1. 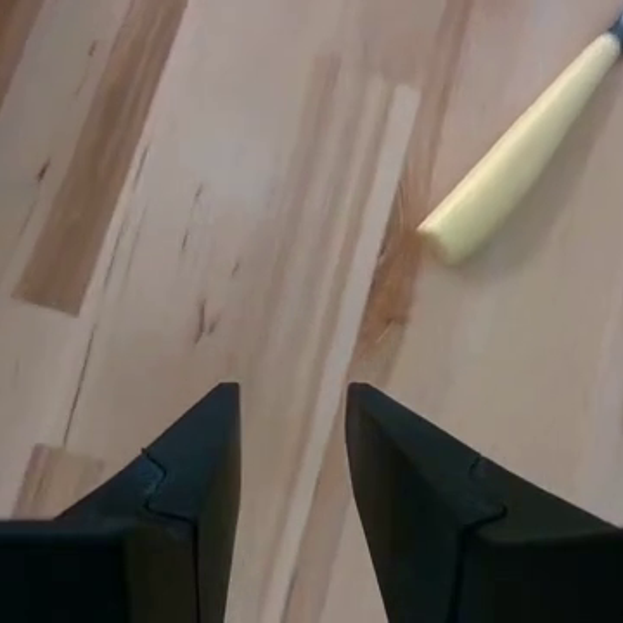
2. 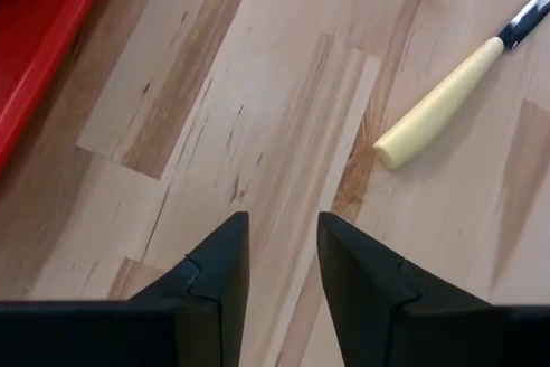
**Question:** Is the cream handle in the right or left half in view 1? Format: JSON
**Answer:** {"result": "right"}

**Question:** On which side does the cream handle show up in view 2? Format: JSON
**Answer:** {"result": "right"}

